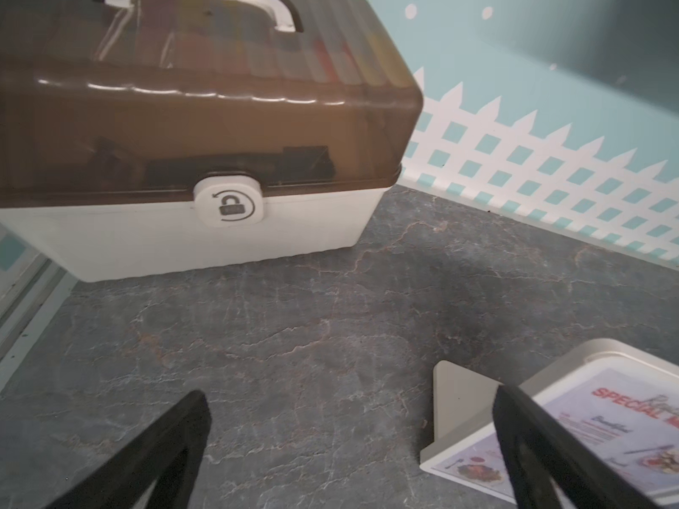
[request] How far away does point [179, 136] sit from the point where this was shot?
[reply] Close to 18.6 cm.
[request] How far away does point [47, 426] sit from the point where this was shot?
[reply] Close to 24.8 cm.
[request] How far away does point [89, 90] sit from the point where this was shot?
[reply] Close to 15.8 cm.
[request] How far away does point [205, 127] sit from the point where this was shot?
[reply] Close to 18.6 cm.
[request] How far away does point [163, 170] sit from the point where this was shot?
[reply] Close to 20.0 cm.
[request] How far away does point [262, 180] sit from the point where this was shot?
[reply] Close to 22.8 cm.
